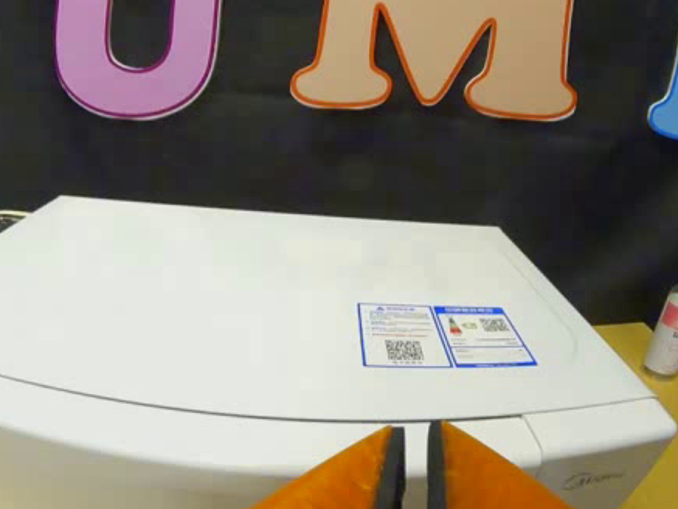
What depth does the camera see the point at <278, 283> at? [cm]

27.8 cm

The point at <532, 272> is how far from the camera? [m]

0.308 m

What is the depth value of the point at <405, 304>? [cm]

26.5 cm

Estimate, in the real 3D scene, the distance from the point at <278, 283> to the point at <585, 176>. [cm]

49.8 cm

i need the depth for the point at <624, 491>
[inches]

7.4 in

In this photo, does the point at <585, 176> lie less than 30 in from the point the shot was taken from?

yes

